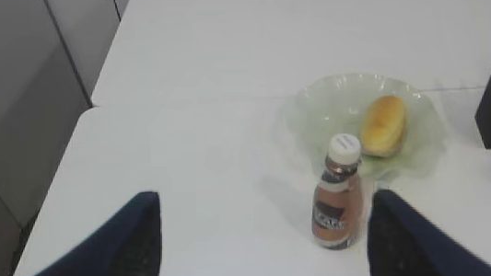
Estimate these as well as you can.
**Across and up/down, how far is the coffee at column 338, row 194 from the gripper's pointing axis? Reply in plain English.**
In the gripper's own frame, pointing the fingers straight at the coffee at column 338, row 194 calls for a shift of 0.085 meters right and 0.196 meters down.

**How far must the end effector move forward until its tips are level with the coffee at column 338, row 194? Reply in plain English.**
In the gripper's forward direction, the gap from the tips to the coffee at column 338, row 194 measures 0.324 meters.

